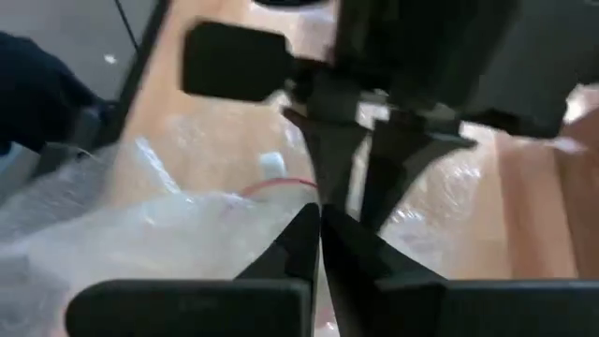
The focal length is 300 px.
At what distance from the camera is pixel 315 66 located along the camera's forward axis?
12.2cm

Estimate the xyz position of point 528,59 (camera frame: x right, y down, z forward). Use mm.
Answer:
(84, -40, 110)

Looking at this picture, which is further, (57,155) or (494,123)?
(57,155)

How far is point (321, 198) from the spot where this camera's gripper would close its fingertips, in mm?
40

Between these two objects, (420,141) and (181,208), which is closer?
(420,141)

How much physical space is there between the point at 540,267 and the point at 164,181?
33.3 centimetres

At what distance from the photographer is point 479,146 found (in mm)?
294

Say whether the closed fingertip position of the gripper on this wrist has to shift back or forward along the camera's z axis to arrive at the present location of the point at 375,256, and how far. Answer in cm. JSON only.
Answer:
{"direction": "back", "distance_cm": 4.2}

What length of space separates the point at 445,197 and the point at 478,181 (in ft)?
0.129

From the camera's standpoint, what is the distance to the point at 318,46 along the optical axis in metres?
0.314

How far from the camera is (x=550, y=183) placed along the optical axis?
0.952 ft

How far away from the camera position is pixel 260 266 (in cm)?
6.3

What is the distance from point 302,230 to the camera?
81 mm

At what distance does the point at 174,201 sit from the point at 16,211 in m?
0.118

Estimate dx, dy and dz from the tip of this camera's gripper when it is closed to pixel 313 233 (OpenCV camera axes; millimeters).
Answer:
(-7, -2, -30)

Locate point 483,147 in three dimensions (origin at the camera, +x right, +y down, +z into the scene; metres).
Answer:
(0.180, -0.022, 0.294)

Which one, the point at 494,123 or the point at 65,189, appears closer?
the point at 494,123

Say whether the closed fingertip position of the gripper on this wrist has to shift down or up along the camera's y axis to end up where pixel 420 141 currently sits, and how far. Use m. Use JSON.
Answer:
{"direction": "up", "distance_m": 0.031}

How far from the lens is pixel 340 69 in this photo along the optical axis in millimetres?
118

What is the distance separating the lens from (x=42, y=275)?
0.220 metres

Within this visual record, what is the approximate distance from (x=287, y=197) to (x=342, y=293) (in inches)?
7.19

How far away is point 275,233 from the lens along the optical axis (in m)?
0.250

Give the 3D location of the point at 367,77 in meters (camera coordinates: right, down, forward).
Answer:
(0.027, -0.036, 0.119)

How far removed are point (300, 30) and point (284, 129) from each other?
0.117 meters

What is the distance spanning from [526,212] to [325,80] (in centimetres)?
26.5
